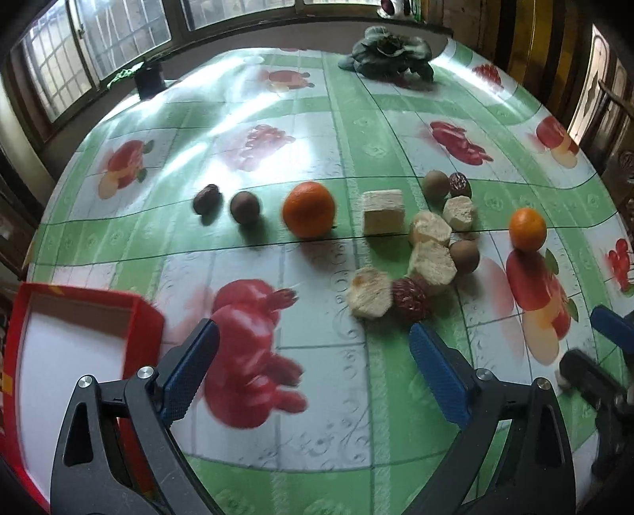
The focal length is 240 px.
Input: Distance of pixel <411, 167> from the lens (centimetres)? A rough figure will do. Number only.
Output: 19
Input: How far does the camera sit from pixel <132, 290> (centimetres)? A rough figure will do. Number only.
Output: 15
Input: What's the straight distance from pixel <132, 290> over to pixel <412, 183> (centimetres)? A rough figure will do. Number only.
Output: 24
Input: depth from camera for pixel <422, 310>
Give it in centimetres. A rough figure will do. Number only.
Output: 12
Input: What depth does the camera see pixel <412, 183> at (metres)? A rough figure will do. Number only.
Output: 0.18
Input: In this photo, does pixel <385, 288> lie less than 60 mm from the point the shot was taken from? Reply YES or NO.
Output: NO
